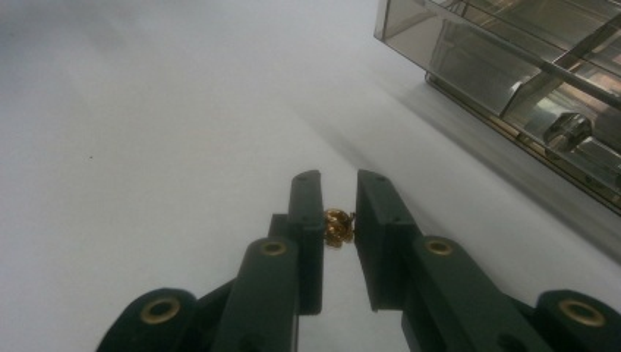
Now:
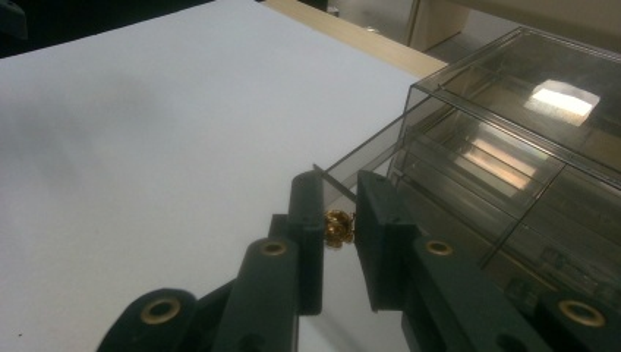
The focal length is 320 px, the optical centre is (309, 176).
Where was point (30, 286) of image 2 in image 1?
[95, 126]
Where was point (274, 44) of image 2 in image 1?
out of view
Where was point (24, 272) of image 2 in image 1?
[88, 115]
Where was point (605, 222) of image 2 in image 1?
out of view
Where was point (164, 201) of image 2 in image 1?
[213, 71]
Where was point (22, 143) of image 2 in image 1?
[73, 17]
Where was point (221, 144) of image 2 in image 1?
[266, 28]
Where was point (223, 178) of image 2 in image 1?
[269, 55]
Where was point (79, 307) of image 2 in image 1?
[141, 144]
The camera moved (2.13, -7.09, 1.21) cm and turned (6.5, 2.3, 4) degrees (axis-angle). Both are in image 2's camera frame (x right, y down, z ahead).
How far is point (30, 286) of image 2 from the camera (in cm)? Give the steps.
Match in image 1: (95, 126)
Lens distortion: small
With the camera's turn undone = (95, 126) rotated by (-6.5, -2.3, -4) degrees = (76, 178)
Disparity in y = 178 - 286 = -108 px
Pixels from centre = 178 - 176 = 2 px
Depth = (focal length × move down - pixels from centre × move ahead) / disparity = (320 × (-7.09) - 2 × 1.21) / (-108) = (-2268.8 - 2.42) / (-108) = -2271.22 / (-108) = 21.0 cm
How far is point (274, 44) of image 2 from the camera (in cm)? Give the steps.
Match in image 1: out of view, so can't triangulate
Depth ≈ 43.6 cm
